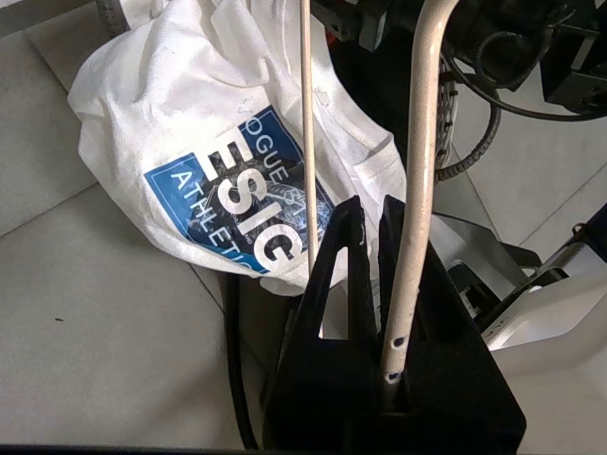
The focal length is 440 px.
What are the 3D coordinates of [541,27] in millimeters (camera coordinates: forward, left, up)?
(266, -150, 126)

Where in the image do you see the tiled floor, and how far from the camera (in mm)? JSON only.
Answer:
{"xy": [3, 283], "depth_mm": 674}

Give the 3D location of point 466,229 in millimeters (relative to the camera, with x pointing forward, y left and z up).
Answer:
(673, -255, -3)

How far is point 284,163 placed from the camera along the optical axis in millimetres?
427

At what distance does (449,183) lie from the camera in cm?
95.7

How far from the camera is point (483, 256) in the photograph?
26.95 inches

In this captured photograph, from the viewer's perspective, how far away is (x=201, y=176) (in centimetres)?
39.6

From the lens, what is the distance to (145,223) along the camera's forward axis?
41.5 cm

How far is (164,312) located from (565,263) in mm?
627

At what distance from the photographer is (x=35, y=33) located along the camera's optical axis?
0.675m

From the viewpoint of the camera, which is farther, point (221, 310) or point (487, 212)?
point (487, 212)

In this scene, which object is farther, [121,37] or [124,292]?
[124,292]

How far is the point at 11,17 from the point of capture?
0.628 metres

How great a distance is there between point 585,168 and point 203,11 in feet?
3.665

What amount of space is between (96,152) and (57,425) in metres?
0.529

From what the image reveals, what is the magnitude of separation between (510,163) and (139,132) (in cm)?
91.3

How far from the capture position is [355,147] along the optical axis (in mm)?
502

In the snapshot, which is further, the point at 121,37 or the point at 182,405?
the point at 182,405
